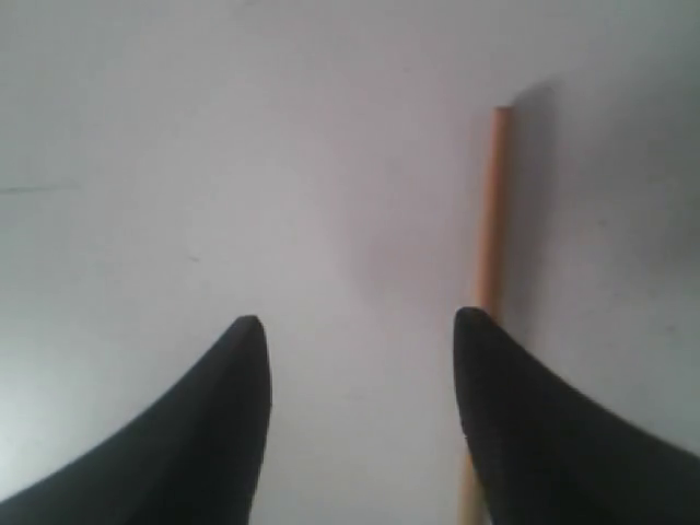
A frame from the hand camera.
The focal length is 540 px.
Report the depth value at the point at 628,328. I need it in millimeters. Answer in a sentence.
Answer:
It's roughly 160 mm from the lens.
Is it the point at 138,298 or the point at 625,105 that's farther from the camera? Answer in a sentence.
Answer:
My answer is the point at 138,298.
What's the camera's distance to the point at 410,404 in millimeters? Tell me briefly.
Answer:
About 180 mm from the camera.
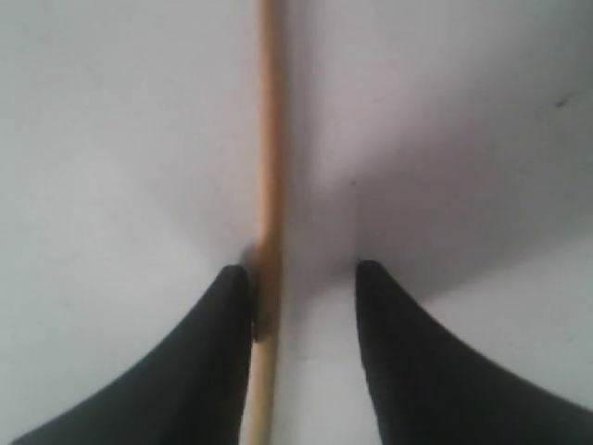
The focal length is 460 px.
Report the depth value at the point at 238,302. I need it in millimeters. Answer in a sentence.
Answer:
It's roughly 110 mm from the lens.
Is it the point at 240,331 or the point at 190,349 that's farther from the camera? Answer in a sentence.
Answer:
My answer is the point at 240,331.
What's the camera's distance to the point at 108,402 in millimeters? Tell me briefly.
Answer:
About 68 mm from the camera.
